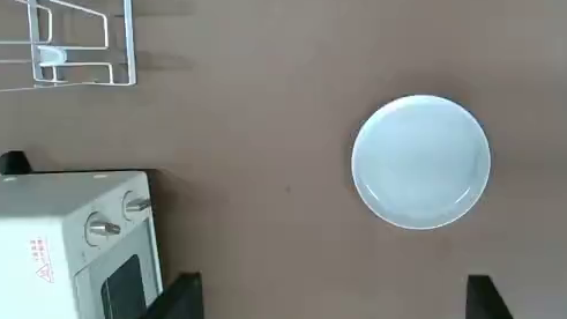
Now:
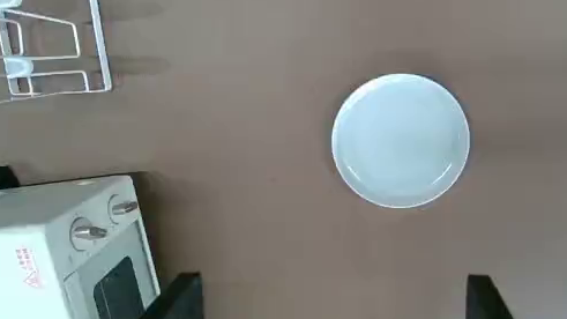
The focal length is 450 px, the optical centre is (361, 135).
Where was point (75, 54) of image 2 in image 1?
[103, 46]
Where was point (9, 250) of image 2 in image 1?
[21, 240]
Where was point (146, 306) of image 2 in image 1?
[147, 306]
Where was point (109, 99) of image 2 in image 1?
[131, 94]
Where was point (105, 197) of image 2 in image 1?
[120, 192]
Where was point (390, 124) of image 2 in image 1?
[413, 144]
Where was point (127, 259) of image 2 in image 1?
[135, 257]
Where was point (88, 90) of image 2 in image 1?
[112, 83]
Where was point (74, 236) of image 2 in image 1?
[89, 231]
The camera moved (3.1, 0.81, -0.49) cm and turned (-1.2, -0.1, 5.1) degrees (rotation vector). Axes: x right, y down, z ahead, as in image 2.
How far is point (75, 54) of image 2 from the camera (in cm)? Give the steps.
Same point in image 1: (103, 46)
Lens distortion: small
Corrected for the turn = (103, 46) rotated by (1.2, 0.1, -5.1) degrees = (96, 60)
Shift in x = 96 - 75 = 21 px
Pixels from centre = 96 - 361 = -265 px
Depth = (focal length × move right - pixels from centre × move ahead) / shift = (450 × 3.1 - (-265) × (-0.49)) / 21 = (1395 - 129.85) / 21 = 1265.15 / 21 = 60.2 cm
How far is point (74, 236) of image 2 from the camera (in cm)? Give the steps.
Same point in image 1: (89, 231)
Lens distortion: small
Corrected for the turn = (89, 231) rotated by (1.2, 0.1, -5.1) degrees = (100, 245)
Shift in x = 100 - 74 = 26 px
Pixels from centre = 100 - 361 = -261 px
Depth = (focal length × move right - pixels from centre × move ahead) / shift = (450 × 3.1 - (-261) × (-0.49)) / 26 = (1395 - 127.89) / 26 = 1267.11 / 26 = 48.7 cm
